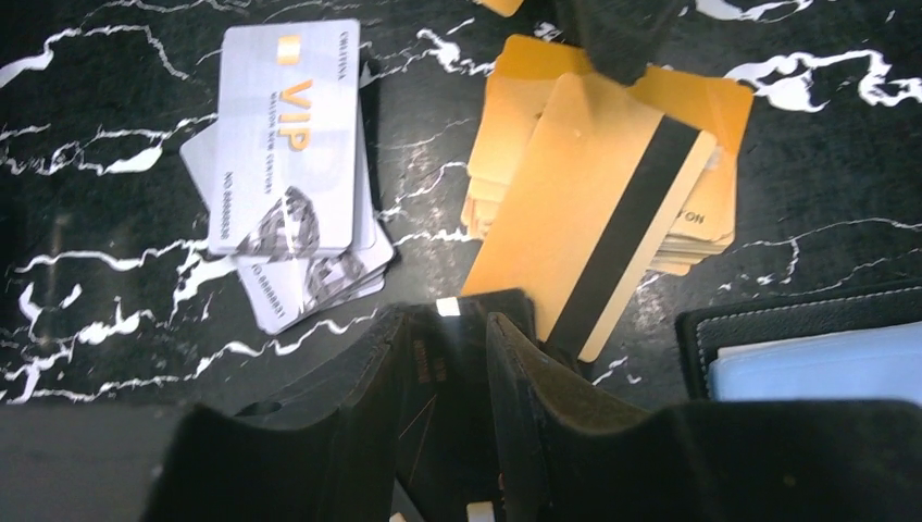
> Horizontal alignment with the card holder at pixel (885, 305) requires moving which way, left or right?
Right for the card holder at pixel (885, 305).
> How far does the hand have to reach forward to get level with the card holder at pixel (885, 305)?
Still 0.8 cm.
